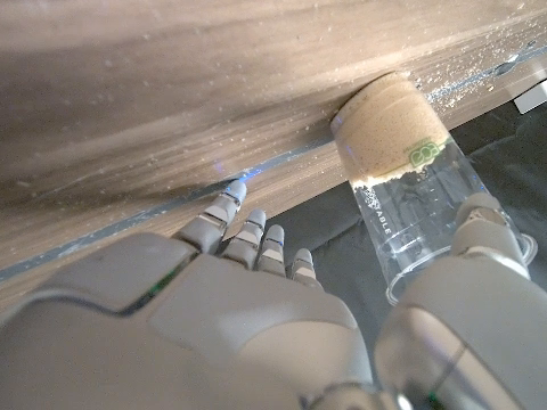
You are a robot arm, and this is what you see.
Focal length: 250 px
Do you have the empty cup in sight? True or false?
False
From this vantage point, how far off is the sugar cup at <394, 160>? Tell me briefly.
The depth is 14.2 centimetres.
